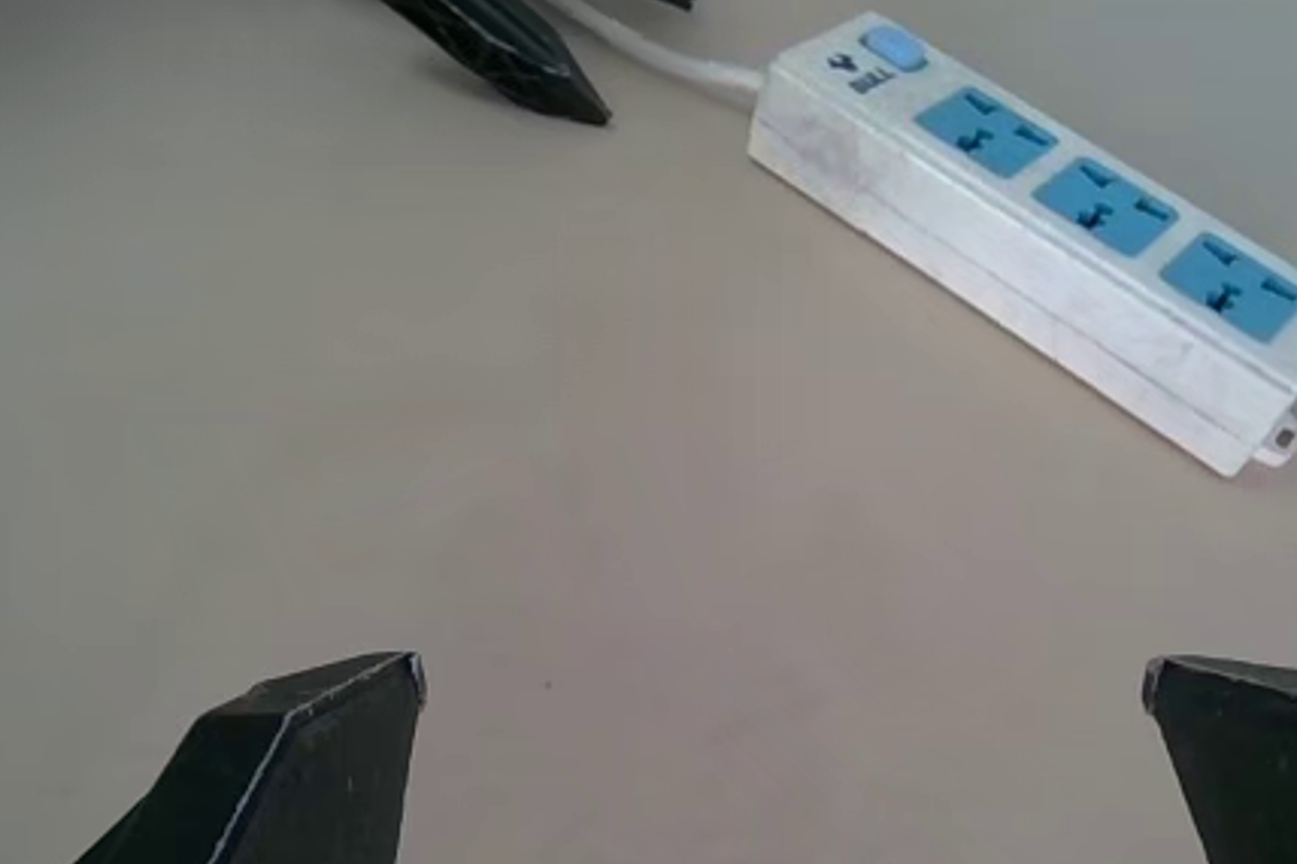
The segment joining the blue switch at <886, 40> and the power strip at <1143, 295> has a length of five inches.
From one end to the other, the power strip at <1143, 295> is roughly seven inches.
Of the power strip at <1143, 295> and the blue switch at <886, 40>, the one with the larger depth is the blue switch.
